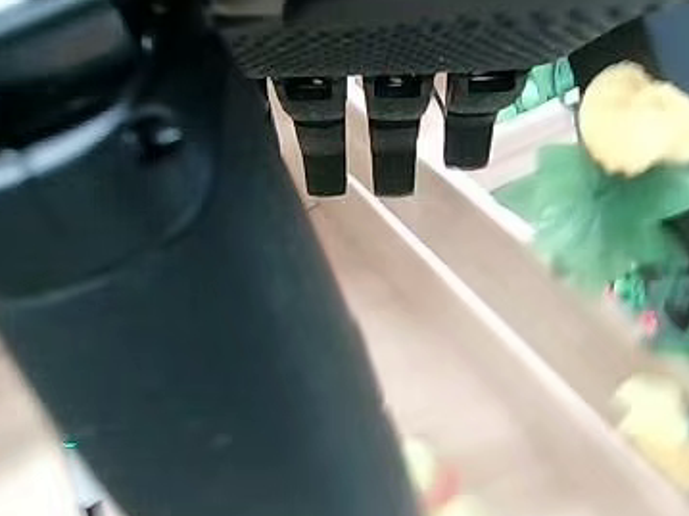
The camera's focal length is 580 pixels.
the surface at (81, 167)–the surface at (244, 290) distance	2.1 centimetres.
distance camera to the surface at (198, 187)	5.5 centimetres.
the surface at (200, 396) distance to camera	6.4 centimetres.
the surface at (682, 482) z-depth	18.3 centimetres.
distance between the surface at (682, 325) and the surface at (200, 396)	13.9 centimetres.
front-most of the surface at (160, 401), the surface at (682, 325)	The surface at (160, 401).
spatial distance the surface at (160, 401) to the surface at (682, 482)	18.0 centimetres.
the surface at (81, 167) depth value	5.0 centimetres.
